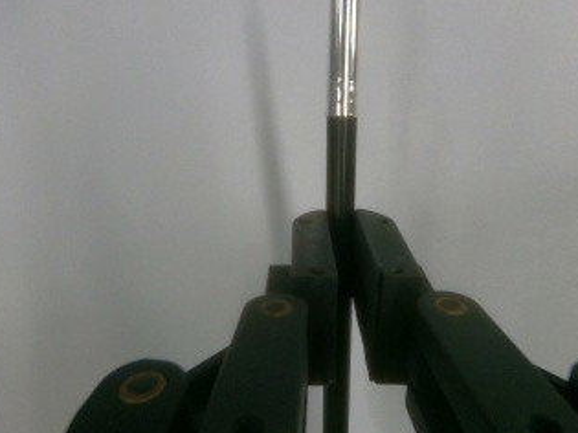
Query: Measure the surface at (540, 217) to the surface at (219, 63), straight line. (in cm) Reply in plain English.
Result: The 3D distance between the surface at (540, 217) and the surface at (219, 63) comes to 15.1 cm.
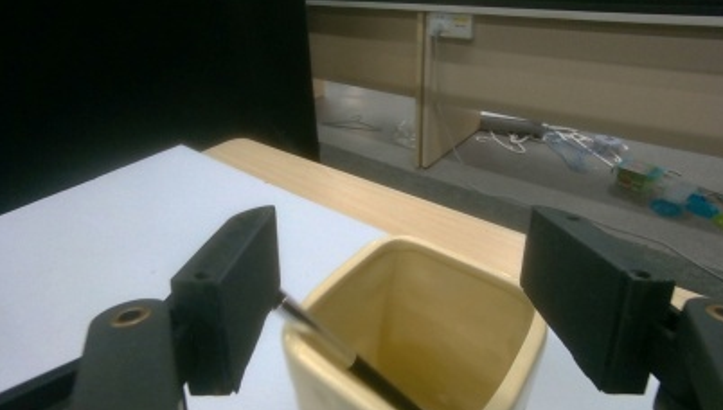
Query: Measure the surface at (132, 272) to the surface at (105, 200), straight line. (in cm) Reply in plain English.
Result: The 3D distance between the surface at (132, 272) and the surface at (105, 200) comes to 14.9 cm.
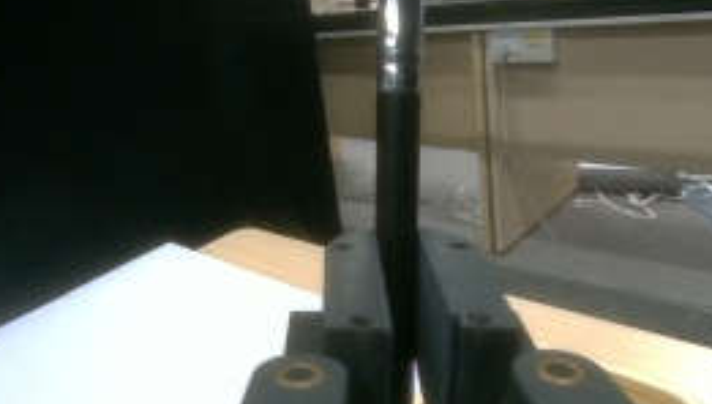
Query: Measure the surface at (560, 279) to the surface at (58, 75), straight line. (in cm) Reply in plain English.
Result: The 3D distance between the surface at (560, 279) and the surface at (58, 75) comes to 129.2 cm.
